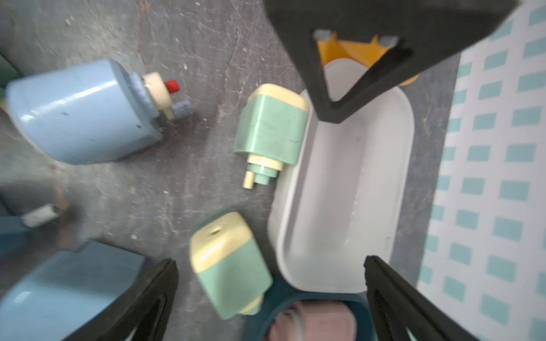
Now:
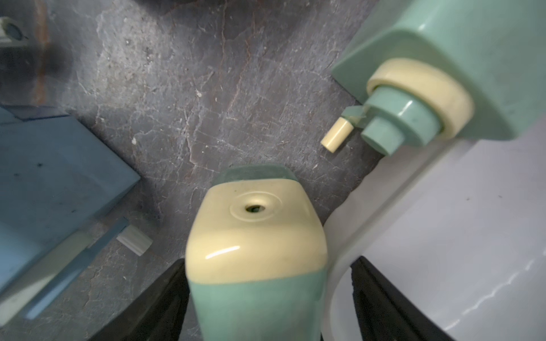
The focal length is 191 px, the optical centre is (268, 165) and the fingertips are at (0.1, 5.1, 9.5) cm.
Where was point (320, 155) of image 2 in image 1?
[246, 191]
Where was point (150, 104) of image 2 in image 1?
[138, 210]
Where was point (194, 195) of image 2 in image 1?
[182, 251]
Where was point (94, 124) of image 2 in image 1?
[104, 238]
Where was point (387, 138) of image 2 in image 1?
[262, 180]
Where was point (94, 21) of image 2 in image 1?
[94, 182]
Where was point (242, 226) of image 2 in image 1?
[213, 241]
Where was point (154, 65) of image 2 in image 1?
[134, 189]
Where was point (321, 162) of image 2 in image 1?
[248, 195]
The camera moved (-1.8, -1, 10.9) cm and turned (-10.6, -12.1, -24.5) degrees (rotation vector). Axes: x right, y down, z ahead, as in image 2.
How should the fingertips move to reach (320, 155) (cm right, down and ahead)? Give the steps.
In image 1: (246, 191)
Lens distortion: small
Without the rotation = (246, 191) rotated by (10.6, 12.1, 24.5) degrees = (284, 154)
Shift in x = 284 - 320 = -36 px
Pixels from centre = 284 - 268 = 16 px
Depth = (focal length * move right - pixels from centre * move ahead) / shift = (191 * (-1.8) - 16 * 10.9) / (-36) = (-343.8 - 174.4) / (-36) = -518.2 / (-36) = 14.4 cm
Right of the camera = (x - centre x) * depth / focal length = (320 - 268) * 14.4 / 191 = 3.9 cm
Down from the camera = (y - centre y) * depth / focal length = (155 - 165) * 14.4 / 191 = -0.8 cm
Offset = (right, down, depth) - fingertips = (3.9, -0.8, 14.4) - (0.1, 5.1, 9.5) = (3.8, -5.9, 4.9) cm
Between the fingers? no
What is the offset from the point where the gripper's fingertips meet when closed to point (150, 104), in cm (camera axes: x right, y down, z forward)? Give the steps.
In image 1: (138, 210)
Lens distortion: small
Without the rotation = (138, 210) rotated by (10.6, 12.1, 24.5) degrees = (191, 129)
Shift in x = 191 - 150 = 41 px
Pixels from centre = 191 - 268 = -77 px
Depth = (focal length * move right - pixels from centre * move ahead) / shift = (191 * (-1.8) - (-77) * 10.9) / 41 = (-343.8 - (-839.3)) / 41 = 495.5 / 41 = 12.1 cm
Right of the camera ≈ -7.5 cm
Down from the camera ≈ -3.6 cm
Offset = (right, down, depth) - fingertips = (-7.5, -3.6, 12.1) - (0.1, 5.1, 9.5) = (-7.6, -8.7, 2.6) cm
Between the fingers? no
